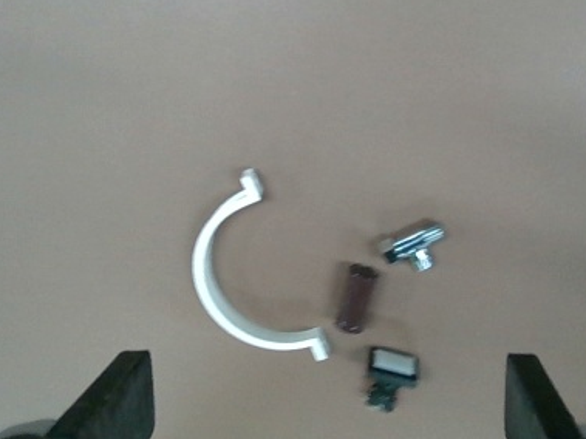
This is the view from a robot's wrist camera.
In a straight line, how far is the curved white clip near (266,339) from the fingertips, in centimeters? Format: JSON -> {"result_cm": 44.8}
